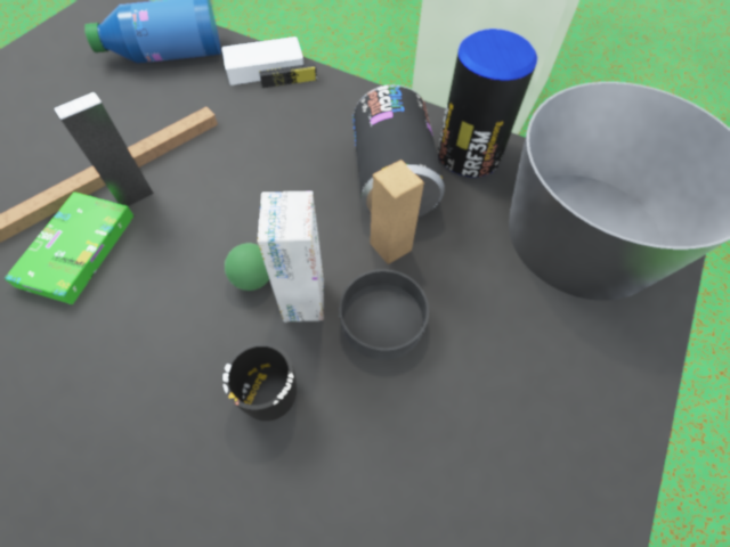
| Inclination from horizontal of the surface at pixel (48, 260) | 0° |
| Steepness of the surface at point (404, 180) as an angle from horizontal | 0° |
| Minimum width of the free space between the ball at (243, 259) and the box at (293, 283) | 1 centimeter |
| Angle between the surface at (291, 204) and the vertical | 90° |
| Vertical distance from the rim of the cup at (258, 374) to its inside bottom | 4 centimeters |
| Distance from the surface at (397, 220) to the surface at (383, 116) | 11 centimeters |
